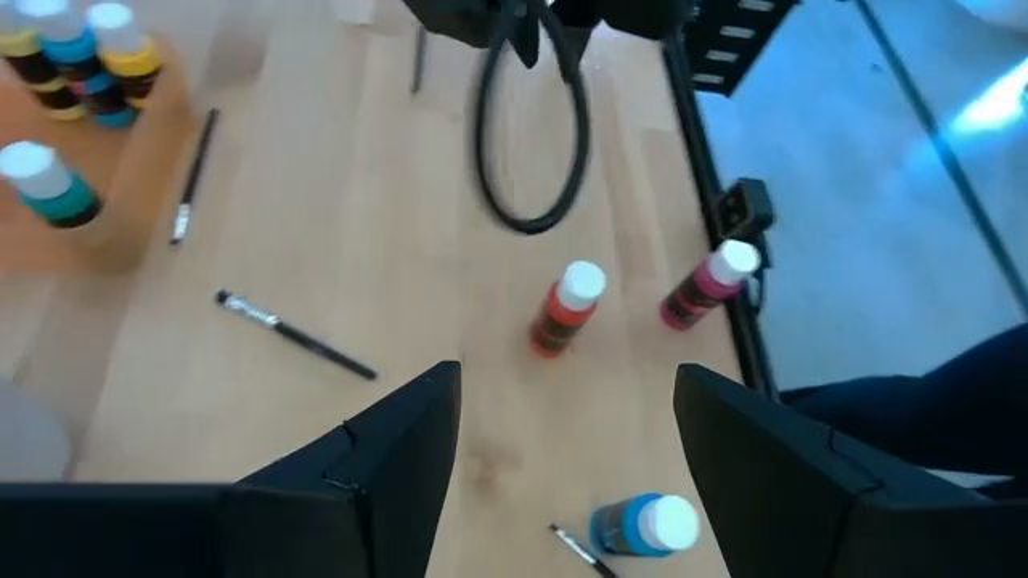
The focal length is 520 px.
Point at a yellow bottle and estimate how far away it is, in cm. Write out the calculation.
Location: (130, 56)
Edges: (106, 64), (147, 37)
Size in the image = √((147 - 106)² + (64 - 37)²) = 49 px
Physical size ≈ 3.4 cm
Distance = focal length · physical size / size in the image = 520 · 3.4 / 49 = 36.1 cm
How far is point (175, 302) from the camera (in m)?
0.373
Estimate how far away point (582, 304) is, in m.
0.331
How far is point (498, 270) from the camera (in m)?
0.435
